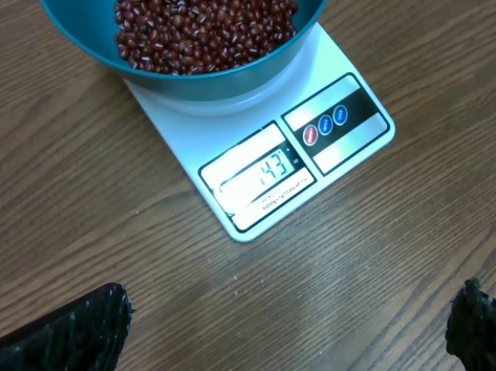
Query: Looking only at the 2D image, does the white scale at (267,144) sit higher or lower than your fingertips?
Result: Higher
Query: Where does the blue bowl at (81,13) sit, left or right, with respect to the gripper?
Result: Left
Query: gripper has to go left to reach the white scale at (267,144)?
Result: Yep
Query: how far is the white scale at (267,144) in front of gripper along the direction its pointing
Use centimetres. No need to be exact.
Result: 17 centimetres
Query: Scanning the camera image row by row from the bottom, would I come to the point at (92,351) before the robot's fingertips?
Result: Yep
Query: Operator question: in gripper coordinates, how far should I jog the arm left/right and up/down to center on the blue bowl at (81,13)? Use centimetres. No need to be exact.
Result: Left 13 centimetres, then up 8 centimetres
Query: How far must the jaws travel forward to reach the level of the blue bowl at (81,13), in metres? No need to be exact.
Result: 0.16 metres
